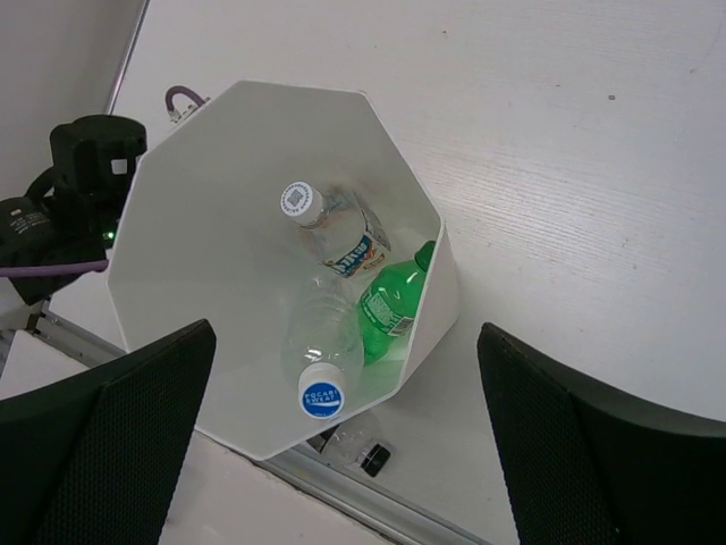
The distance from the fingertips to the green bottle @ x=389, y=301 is 24cm.
